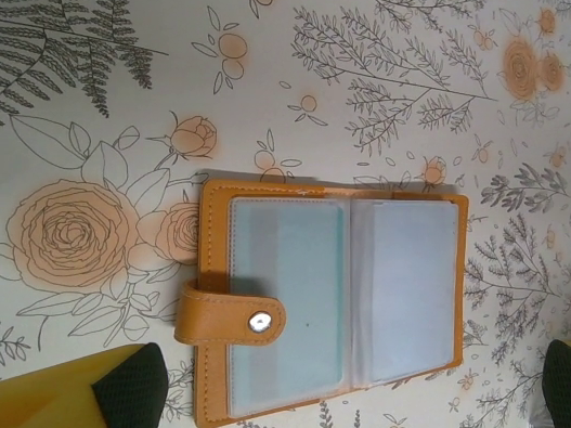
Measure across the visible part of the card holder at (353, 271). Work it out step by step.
True size ~ 10.1 cm
Opposite edges: (315, 401), (324, 188)
Size in the image = sqrt((324 - 315)**2 + (401 - 188)**2) = 213 px
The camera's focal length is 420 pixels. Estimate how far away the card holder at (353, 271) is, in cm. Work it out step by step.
Distance from the camera = focal length * true size / size in the image = 420 * 10.1 / 213 = 19.9 cm
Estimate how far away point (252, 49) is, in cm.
19.0
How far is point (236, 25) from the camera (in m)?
0.185
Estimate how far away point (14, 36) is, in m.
0.142
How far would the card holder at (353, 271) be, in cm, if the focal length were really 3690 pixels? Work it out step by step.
Distance from the camera = focal length * true size / size in the image = 3690 * 10.1 / 213 = 175.0 cm
